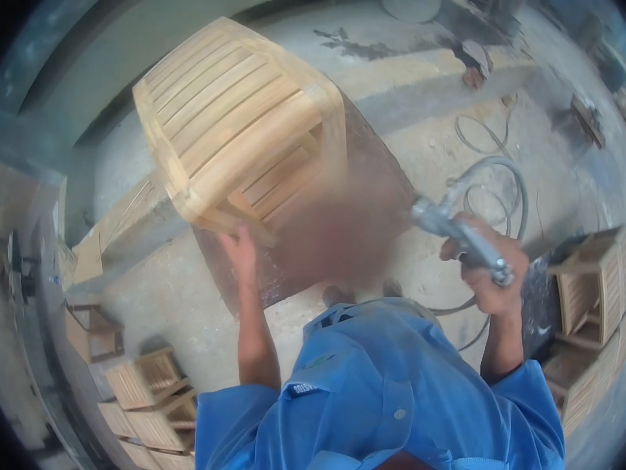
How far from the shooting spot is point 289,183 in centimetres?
66.2

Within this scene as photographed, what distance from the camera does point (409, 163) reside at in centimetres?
138.9

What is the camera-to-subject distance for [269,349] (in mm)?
413

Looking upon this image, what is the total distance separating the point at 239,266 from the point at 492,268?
1.349ft

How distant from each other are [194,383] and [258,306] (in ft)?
4.977

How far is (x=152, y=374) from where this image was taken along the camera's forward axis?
135.9cm

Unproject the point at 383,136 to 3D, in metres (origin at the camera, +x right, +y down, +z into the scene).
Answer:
(0.430, -0.609, 1.356)

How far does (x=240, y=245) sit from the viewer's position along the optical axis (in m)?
0.452

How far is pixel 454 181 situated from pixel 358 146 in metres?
0.610

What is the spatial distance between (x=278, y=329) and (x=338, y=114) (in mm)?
1285

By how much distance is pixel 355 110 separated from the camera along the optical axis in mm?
782

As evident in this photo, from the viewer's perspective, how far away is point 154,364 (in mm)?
1329

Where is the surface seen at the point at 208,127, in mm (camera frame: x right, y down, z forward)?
(-163, -163, 319)

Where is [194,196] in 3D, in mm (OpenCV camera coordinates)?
(-172, -56, 316)

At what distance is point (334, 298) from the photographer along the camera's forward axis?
1.310 m

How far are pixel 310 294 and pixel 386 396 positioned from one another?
1168 millimetres

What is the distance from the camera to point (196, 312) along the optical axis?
4.838 ft

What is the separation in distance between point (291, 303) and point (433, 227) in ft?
4.058
